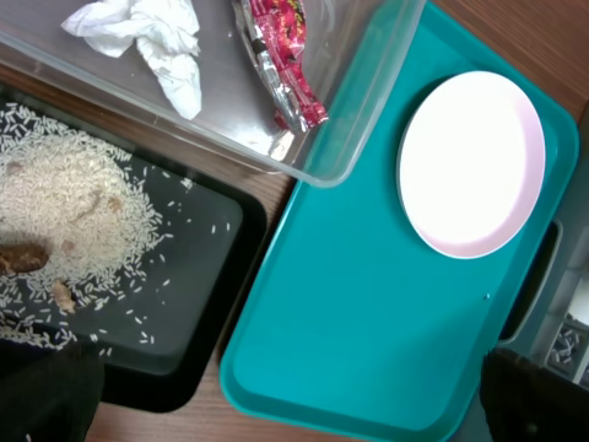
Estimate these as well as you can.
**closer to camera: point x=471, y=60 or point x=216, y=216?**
point x=216, y=216

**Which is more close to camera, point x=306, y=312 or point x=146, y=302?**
point x=146, y=302

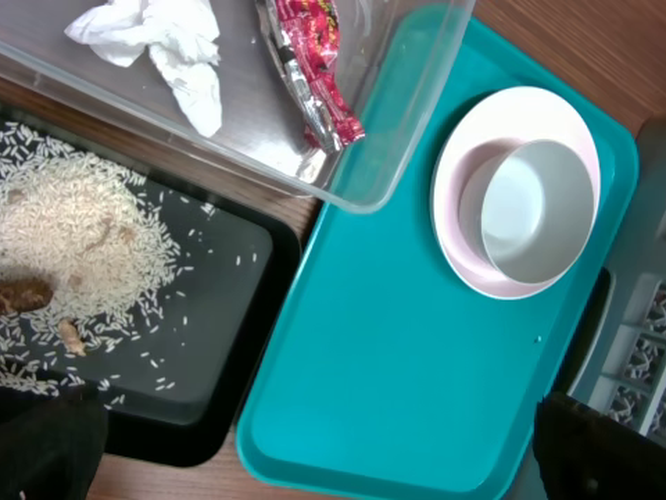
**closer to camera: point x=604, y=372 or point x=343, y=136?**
point x=343, y=136

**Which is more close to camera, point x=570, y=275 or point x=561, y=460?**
point x=561, y=460

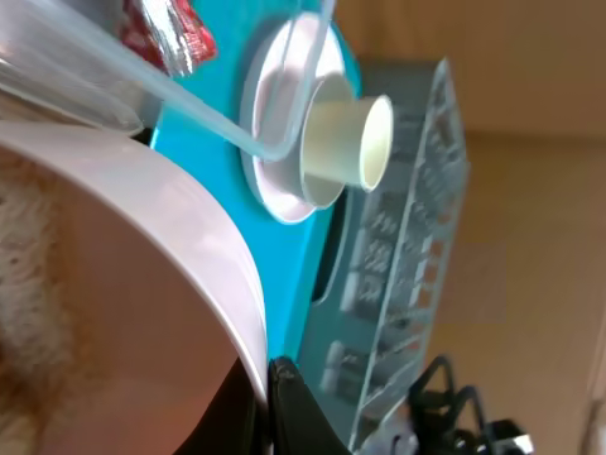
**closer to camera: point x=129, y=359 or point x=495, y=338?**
point x=129, y=359

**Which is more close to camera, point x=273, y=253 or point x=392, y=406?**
point x=273, y=253

